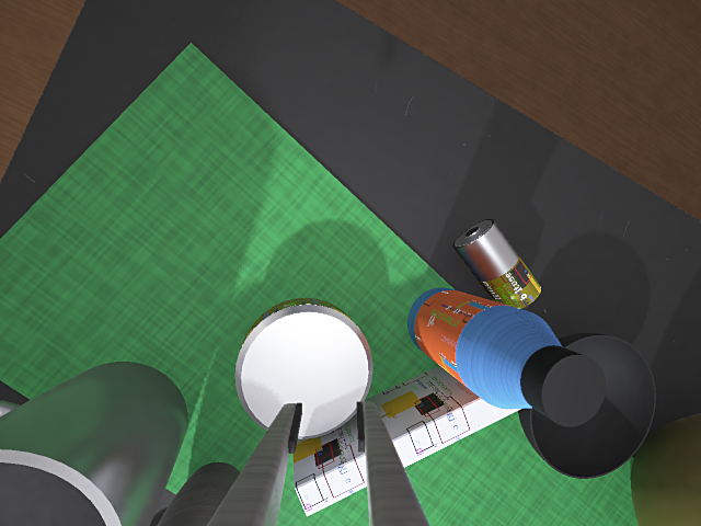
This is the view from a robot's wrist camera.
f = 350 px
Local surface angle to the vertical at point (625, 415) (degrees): 23°
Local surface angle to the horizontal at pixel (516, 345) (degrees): 63°
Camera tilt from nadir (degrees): 11°
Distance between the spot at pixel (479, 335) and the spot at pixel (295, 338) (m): 0.104 m
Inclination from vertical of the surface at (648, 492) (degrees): 27°
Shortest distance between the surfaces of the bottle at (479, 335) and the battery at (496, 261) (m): 0.013 m
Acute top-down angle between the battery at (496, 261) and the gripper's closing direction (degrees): 51°
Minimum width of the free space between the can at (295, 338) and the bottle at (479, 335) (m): 0.036 m
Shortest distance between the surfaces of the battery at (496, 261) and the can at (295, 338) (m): 0.089 m
